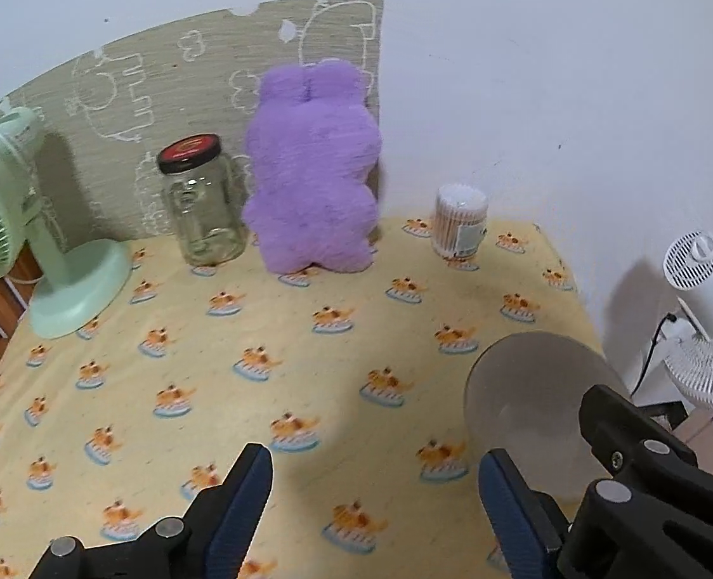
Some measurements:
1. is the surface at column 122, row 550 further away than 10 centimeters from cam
no
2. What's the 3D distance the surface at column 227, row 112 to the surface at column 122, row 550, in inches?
about 17.5 inches
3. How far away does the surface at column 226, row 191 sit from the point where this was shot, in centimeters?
about 39.6 centimeters
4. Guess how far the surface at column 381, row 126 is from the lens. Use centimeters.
about 42.7 centimeters
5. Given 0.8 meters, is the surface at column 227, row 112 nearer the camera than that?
yes
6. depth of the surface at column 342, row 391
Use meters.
about 0.313 meters
